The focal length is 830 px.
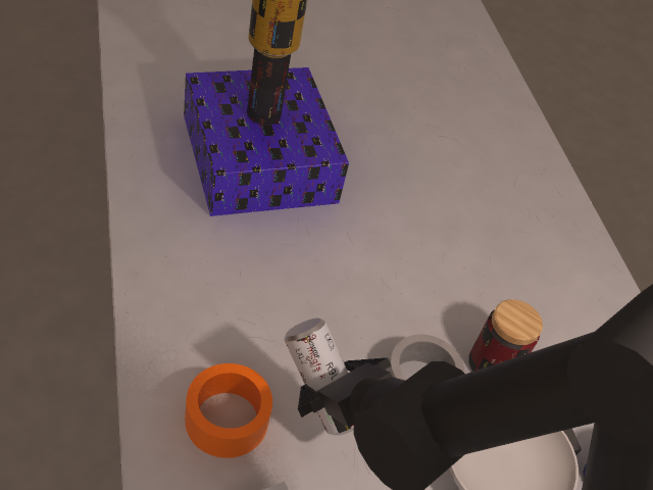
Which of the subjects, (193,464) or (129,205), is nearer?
(193,464)

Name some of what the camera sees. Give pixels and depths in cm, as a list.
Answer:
- can [267,88]: 120.9 cm
- jar [506,334]: 105.2 cm
- box [261,153]: 122.6 cm

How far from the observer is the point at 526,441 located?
1069 mm

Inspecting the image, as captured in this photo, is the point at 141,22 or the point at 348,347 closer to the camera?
the point at 348,347

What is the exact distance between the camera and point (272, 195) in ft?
4.107

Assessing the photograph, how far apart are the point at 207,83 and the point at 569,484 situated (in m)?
0.789

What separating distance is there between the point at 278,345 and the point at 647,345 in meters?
0.632

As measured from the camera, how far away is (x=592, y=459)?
660 millimetres

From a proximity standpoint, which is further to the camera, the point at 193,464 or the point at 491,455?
the point at 491,455

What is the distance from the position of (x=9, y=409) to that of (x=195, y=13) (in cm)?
86.2

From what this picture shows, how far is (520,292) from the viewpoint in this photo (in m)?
1.251

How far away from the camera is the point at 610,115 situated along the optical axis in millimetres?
2638

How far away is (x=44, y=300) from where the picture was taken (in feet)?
6.031

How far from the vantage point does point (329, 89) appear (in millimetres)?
1496

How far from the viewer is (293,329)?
98.8cm

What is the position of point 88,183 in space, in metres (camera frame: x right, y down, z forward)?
(-0.599, -0.155, 2.087)

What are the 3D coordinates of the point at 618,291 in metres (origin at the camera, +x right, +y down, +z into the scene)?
(0.453, 0.072, 1.286)

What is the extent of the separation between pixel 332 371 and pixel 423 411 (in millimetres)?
262
